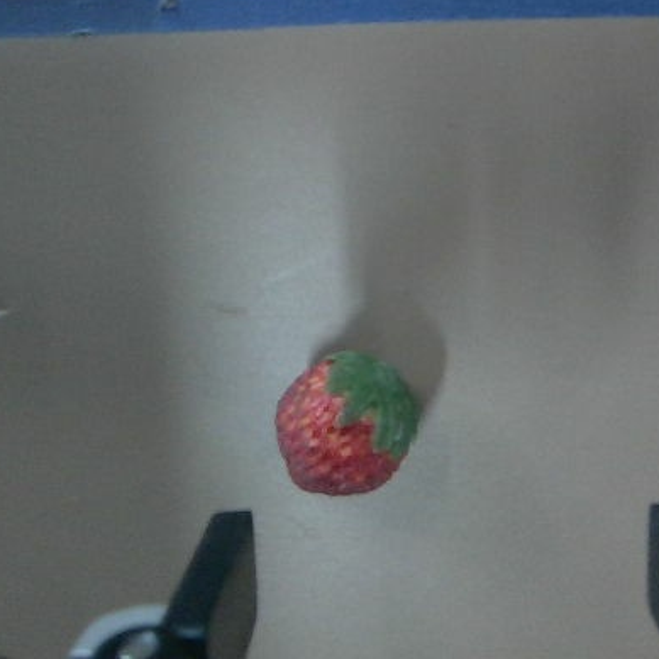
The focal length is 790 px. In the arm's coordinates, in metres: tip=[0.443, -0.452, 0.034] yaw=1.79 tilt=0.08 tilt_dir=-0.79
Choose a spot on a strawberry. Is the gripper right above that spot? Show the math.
Strawberry: pixel (349, 412)
Spot straight below the gripper: (448, 460)
Error right in the image ~ -0.022 m
Error up in the image ~ 0.022 m
Image right, in the arm's axes = (cos(yaw), sin(yaw)) = (cos(1.79), sin(1.79)) = (-0.217, 0.976)
Image up, in the arm's axes = (-sin(yaw), cos(yaw)) = (-0.976, -0.217)
Move = error right * image right + error up * image up = -0.022 * (-0.217, 0.976) + 0.022 * (-0.976, -0.217) = (-0.017, -0.026) m
Target = tip + move = (0.443, -0.452) + (-0.017, -0.026) = (0.426, -0.478) m
Distance to move = sqrt((-0.017)**2 + (-0.026)**2) = 0.031 m
Lined up (within 0.02 m)? 0.031 >= 0.02, so no
